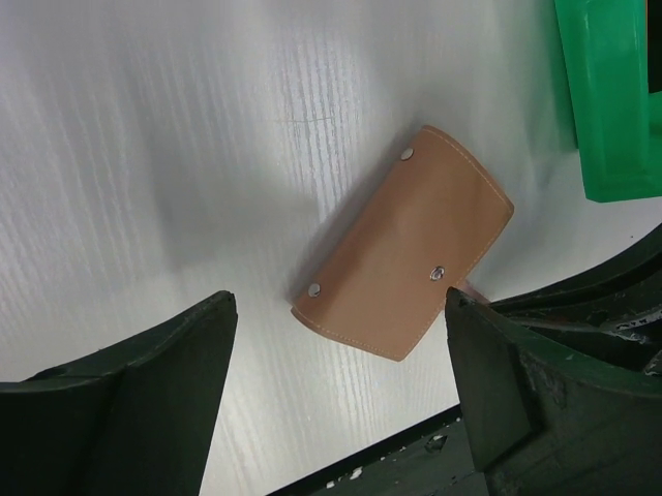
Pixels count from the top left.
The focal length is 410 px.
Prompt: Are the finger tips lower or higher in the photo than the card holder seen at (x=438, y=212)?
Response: Lower.

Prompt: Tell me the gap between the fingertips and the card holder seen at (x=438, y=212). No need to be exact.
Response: 7 centimeters.

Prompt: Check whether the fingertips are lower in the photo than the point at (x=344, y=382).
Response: No.

